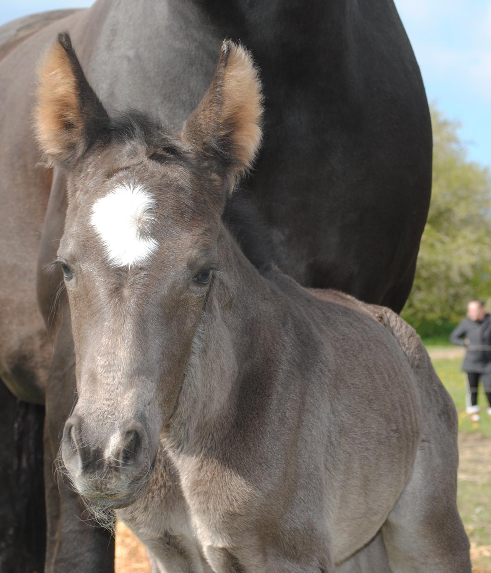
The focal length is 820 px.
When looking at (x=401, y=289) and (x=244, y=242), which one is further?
(x=401, y=289)

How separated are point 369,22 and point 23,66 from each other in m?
1.91

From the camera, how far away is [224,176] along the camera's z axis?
2713 mm

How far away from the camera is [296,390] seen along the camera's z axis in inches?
111

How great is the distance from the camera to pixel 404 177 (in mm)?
3928

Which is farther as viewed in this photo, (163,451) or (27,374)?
(27,374)

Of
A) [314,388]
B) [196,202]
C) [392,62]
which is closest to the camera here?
[196,202]

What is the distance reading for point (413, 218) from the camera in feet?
13.3

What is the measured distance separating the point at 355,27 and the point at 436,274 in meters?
35.8

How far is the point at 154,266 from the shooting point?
2258mm

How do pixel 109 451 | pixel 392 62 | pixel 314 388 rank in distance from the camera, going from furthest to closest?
pixel 392 62 → pixel 314 388 → pixel 109 451

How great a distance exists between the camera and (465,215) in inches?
1598

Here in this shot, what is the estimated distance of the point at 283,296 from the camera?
306 centimetres

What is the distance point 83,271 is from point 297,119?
160 centimetres

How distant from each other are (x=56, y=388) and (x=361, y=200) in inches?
62.6

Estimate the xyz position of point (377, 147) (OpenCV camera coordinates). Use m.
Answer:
(0.61, -0.64, 3.80)

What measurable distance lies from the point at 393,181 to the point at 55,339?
171 centimetres

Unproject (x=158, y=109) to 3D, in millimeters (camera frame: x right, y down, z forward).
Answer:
(-356, -727, 3389)

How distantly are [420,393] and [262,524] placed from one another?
1287mm

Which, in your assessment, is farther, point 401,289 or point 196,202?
point 401,289

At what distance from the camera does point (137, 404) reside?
6.94 feet

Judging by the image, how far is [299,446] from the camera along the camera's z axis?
2750 millimetres

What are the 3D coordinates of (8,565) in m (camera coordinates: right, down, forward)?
(-1.46, 1.72, 5.09)
